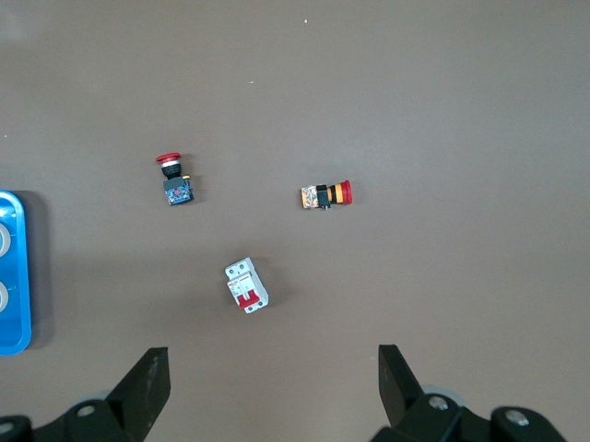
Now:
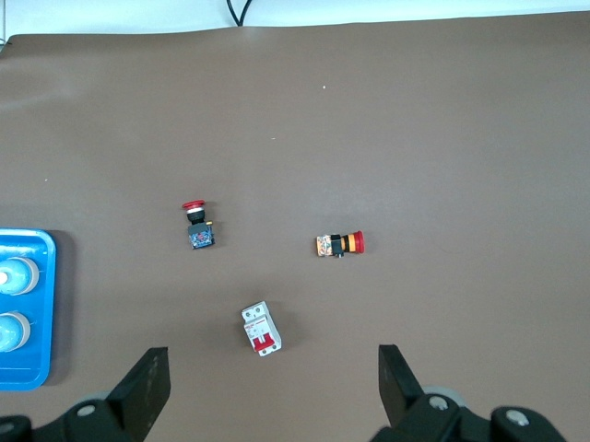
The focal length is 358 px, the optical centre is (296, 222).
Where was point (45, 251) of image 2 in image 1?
[14, 214]
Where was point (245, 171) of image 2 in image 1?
[222, 120]
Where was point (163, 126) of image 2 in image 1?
[130, 72]
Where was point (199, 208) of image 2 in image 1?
[174, 161]
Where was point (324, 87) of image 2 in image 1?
[305, 21]
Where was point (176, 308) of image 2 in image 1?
[157, 268]
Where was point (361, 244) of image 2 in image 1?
[349, 194]
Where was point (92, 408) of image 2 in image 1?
on the gripper
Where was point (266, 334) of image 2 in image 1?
[251, 291]
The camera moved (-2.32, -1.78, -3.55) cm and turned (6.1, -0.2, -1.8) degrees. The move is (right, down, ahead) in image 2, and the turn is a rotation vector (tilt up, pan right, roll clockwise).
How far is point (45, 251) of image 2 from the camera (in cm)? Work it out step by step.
In image 1: (14, 214)
Lens distortion: small
Without the rotation = (14, 214) rotated by (-6.1, 0.2, 1.8) degrees = (15, 243)
Shift in x = 15 - 45 = -30 px
Pixels from centre = 15 - 296 = -281 px
Depth = (focal length · move right - pixels from centre · move ahead) / shift = (358 · (-2.32) - (-281) · (-3.55)) / (-30) = (-830.56 - 997.55) / (-30) = -1828.11 / (-30) = 60.9 cm
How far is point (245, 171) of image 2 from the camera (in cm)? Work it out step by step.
In image 1: (222, 120)
Lens distortion: small
Without the rotation = (222, 120) rotated by (-6.1, 0.2, 1.8) degrees = (228, 158)
Shift in x = 228 - 245 = -17 px
Pixels from centre = 228 - 296 = -68 px
Depth = (focal length · move right - pixels from centre · move ahead) / shift = (358 · (-2.32) - (-68) · (-3.55)) / (-17) = (-830.56 - 241.4) / (-17) = -1071.96 / (-17) = 63.1 cm
